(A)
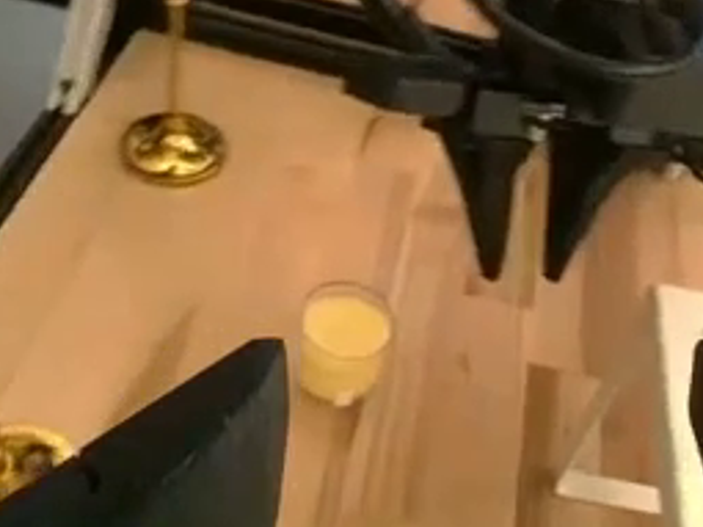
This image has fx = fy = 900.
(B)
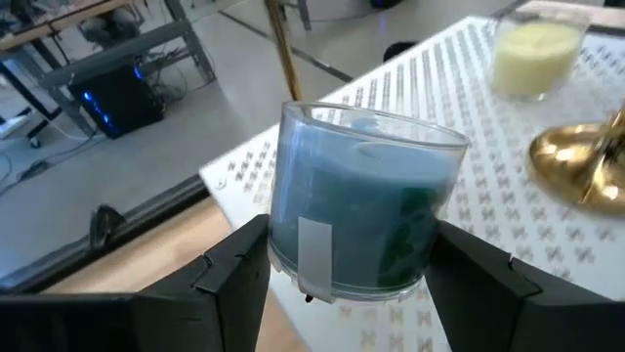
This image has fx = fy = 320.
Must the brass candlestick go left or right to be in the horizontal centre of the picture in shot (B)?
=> left
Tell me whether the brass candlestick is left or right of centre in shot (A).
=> left
